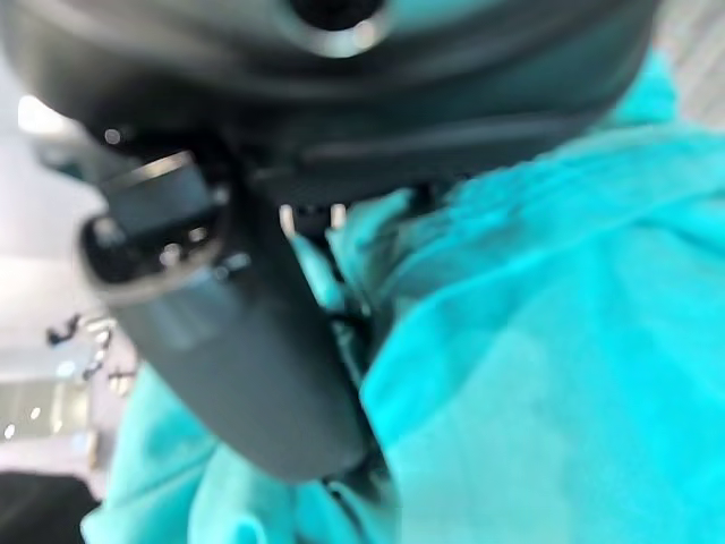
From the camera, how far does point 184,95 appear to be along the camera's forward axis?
0.156ft

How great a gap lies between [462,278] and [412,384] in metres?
0.028

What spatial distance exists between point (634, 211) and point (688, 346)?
3.4 centimetres

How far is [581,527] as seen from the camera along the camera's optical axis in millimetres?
65

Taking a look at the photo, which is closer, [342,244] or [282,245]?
[282,245]

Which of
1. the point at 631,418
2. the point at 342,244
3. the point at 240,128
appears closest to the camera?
the point at 240,128

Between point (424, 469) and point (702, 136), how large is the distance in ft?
0.387

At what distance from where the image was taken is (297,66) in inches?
1.79

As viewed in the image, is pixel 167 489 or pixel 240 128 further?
pixel 167 489

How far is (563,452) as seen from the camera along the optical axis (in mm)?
71

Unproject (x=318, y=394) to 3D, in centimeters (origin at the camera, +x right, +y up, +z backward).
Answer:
(-0.9, -2.2, -6.9)

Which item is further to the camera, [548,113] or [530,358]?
[530,358]

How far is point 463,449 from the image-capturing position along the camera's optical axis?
0.073 meters

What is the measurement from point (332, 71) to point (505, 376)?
2.75 inches

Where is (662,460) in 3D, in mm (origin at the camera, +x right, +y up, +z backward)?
(60, -36, -68)

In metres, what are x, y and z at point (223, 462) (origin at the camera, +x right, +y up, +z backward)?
(-0.035, -0.045, -0.086)

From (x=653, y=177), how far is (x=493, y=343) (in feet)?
0.199

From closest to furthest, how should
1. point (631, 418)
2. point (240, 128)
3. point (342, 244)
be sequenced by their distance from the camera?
1. point (240, 128)
2. point (631, 418)
3. point (342, 244)

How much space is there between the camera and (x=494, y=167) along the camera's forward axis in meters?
0.065

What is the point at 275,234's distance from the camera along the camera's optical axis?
6.0 centimetres

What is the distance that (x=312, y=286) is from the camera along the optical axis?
0.068 m

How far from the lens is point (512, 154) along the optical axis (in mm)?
63

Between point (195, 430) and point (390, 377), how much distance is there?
5.8cm
